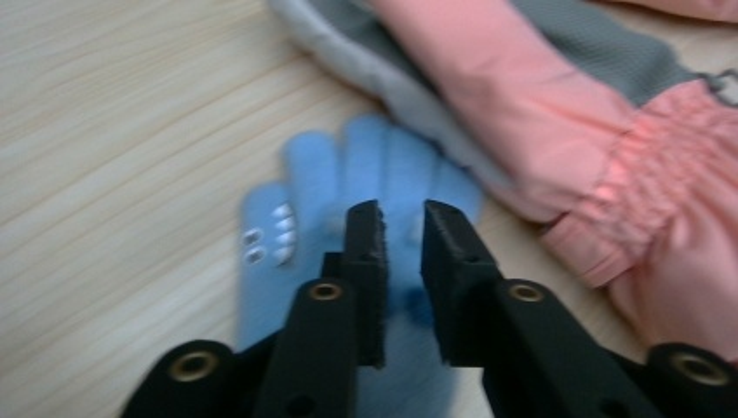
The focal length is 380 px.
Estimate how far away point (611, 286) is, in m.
0.112
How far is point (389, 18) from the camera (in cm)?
11.7
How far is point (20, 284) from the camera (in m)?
0.122
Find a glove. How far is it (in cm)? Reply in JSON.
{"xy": [606, 128], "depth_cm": 10.5}
